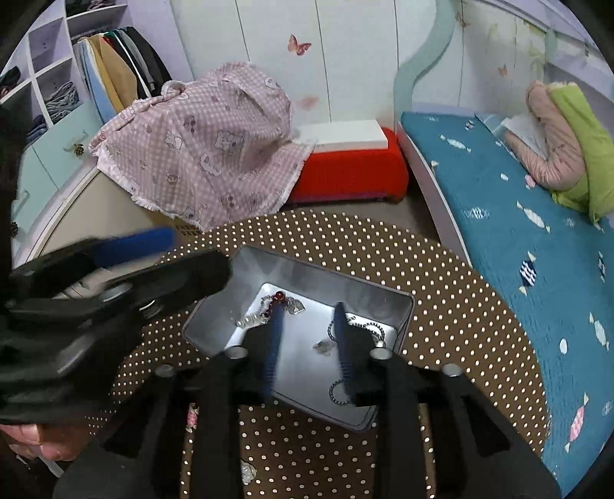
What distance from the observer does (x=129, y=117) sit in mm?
648

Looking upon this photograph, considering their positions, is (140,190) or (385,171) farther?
(385,171)

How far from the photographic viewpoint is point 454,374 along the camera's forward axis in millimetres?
63

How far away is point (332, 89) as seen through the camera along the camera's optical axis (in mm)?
1077

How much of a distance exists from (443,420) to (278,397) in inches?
3.74

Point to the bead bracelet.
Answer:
(277,296)

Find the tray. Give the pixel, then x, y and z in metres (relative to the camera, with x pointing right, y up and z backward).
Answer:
[399,303], at (0.065, -0.037, -0.153)

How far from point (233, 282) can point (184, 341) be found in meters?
0.10

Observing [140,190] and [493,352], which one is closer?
[493,352]

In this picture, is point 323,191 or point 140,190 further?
point 323,191

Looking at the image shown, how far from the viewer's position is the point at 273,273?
0.21 m

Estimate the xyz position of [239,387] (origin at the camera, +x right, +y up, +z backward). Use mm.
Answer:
(-21, -43, -64)

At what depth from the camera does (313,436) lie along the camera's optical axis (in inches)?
5.78

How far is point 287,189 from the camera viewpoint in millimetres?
1083

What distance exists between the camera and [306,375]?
0.18 m

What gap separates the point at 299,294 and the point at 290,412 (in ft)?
0.36

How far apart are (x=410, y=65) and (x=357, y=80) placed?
318 millimetres

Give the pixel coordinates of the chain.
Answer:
(359,326)

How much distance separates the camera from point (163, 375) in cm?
6.2

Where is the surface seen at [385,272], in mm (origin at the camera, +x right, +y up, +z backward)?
(81, -22, -231)
